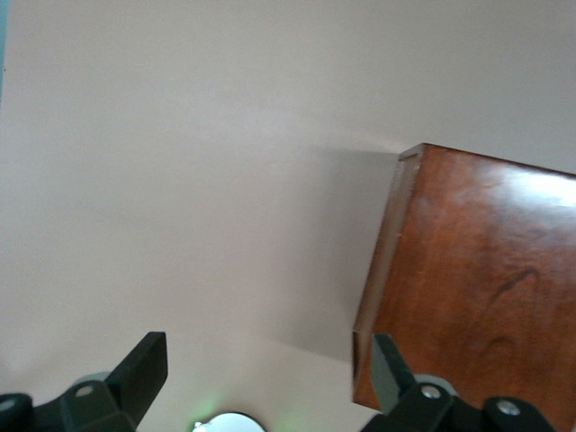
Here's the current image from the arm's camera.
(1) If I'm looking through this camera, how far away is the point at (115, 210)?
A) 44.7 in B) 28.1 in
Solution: B
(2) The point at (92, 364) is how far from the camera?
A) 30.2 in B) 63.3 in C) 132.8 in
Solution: A
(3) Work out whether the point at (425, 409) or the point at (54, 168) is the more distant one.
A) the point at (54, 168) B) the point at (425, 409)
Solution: A
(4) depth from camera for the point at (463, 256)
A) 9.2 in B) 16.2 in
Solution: B
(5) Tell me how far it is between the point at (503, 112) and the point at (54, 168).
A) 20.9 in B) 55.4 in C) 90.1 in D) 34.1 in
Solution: D
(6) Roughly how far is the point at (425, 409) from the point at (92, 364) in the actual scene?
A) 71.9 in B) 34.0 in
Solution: B
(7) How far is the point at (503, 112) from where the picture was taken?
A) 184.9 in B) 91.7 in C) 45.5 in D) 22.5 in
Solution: D
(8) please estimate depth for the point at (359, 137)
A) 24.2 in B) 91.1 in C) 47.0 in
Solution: A
